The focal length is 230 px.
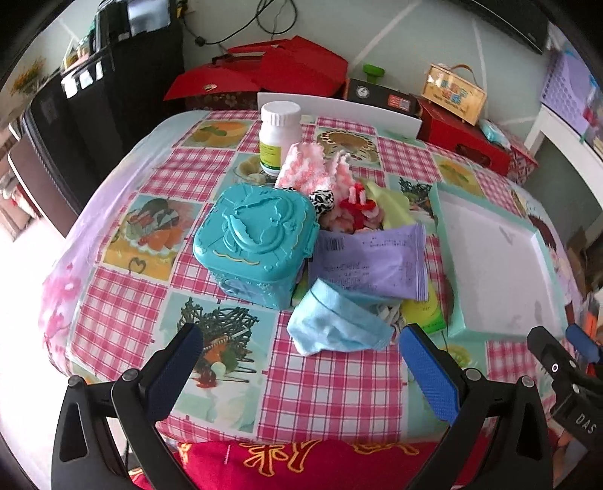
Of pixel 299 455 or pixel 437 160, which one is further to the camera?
pixel 437 160

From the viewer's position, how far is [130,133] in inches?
19.72

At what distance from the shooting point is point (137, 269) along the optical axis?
0.221 m

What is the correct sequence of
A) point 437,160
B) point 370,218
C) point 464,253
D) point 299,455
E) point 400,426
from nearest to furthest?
point 299,455 → point 400,426 → point 370,218 → point 464,253 → point 437,160

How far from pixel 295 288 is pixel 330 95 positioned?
478mm

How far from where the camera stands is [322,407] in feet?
0.538

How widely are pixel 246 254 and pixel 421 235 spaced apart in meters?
0.140

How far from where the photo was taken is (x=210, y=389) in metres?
0.166

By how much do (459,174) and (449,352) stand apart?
373mm

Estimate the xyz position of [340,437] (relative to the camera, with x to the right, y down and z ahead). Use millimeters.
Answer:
(33, 146, 148)

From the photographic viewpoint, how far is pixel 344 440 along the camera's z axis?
145 millimetres

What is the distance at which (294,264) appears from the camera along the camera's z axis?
0.492ft

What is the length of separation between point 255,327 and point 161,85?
2.479ft

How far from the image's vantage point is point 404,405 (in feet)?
0.537

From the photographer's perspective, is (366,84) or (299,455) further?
(366,84)

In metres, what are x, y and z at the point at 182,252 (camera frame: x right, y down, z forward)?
(-0.134, -0.008, 0.240)

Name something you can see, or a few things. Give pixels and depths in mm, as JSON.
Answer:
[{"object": "teal plastic box", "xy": [256, 241], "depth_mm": 150}, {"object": "purple packet", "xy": [371, 260], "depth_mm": 183}, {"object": "white pill bottle", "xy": [280, 136], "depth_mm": 260}, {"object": "blue face mask", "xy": [335, 323], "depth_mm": 157}, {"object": "pink knitted cloth", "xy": [307, 167], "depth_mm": 250}, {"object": "green tissue pack", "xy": [424, 313], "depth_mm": 194}]

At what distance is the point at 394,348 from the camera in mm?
198
